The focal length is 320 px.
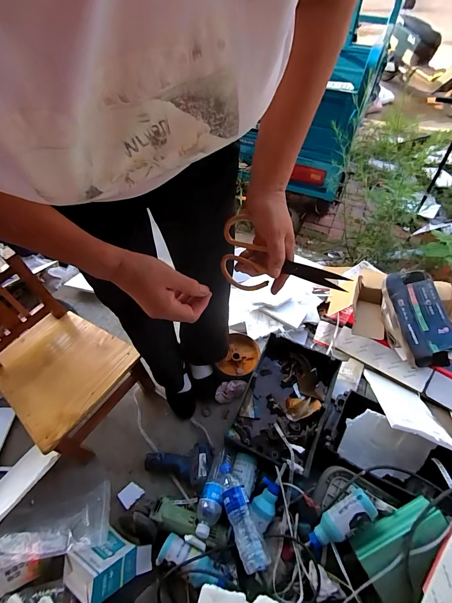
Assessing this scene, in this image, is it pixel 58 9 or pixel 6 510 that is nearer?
pixel 58 9

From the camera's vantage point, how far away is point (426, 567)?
676mm

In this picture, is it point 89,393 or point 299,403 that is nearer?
point 89,393

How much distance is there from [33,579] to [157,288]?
84.1cm

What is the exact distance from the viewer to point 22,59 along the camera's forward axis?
17.1 cm

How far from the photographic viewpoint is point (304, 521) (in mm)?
802

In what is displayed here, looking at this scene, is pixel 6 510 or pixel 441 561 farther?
pixel 6 510

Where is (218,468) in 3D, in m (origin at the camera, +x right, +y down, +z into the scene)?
(-0.021, 0.469, 0.896)

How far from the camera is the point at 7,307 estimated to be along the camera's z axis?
2.832 ft

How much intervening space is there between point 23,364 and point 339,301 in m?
1.00

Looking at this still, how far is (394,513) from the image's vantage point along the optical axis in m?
0.77

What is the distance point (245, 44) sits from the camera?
0.21 metres

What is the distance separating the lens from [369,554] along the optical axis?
2.376 ft

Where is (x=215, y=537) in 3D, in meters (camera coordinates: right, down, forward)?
(-0.027, 0.594, 0.804)

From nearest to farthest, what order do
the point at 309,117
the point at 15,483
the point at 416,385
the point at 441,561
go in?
the point at 309,117 → the point at 441,561 → the point at 15,483 → the point at 416,385

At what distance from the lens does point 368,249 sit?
1.73 m

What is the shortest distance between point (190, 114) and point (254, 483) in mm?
896

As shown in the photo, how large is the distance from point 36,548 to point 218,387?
23.61 inches

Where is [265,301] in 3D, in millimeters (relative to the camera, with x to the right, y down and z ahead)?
(156, -1, 1249)

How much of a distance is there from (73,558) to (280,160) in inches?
37.16

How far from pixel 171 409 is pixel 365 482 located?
602 millimetres

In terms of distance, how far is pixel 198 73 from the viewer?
21.8 cm

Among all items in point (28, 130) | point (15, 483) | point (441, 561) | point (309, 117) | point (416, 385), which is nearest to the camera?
point (28, 130)
